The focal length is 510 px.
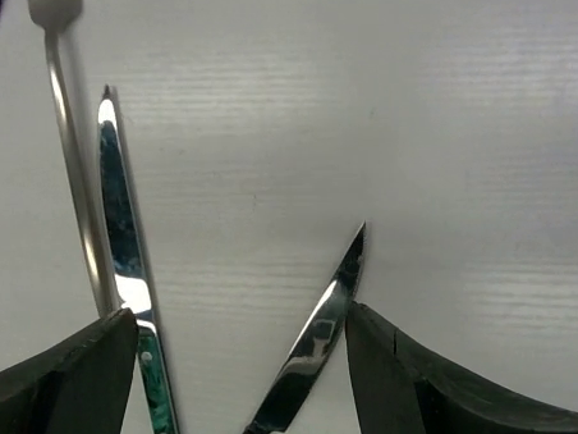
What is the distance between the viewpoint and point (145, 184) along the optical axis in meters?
0.244

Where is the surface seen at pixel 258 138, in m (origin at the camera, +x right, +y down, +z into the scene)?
(-0.014, -0.035, 0.230)

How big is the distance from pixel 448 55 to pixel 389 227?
0.240 feet

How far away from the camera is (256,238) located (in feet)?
0.778

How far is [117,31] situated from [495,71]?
0.165m

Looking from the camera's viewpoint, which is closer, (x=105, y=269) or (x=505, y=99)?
(x=505, y=99)

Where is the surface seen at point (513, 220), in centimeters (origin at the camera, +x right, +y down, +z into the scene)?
(9.3, 0.2, 21.6)

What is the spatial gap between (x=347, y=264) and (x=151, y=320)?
0.103m

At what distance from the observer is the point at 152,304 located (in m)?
0.252

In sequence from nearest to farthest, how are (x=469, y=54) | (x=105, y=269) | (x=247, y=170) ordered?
(x=469, y=54)
(x=247, y=170)
(x=105, y=269)

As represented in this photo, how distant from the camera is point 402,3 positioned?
21.0 centimetres

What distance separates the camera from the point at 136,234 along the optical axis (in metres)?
0.245

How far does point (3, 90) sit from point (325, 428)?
0.234m

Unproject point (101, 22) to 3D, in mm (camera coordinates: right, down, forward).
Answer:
(-87, -90, 234)

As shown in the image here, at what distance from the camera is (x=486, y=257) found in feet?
0.721

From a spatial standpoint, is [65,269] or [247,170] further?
[65,269]

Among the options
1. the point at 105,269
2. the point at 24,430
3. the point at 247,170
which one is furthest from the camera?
the point at 105,269

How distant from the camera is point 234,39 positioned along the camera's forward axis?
0.738 ft

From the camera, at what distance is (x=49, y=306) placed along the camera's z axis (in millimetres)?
266

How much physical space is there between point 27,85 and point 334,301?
0.184 m

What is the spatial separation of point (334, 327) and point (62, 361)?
0.157 metres

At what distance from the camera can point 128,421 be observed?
26.7 centimetres

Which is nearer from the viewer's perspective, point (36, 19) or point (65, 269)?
point (36, 19)
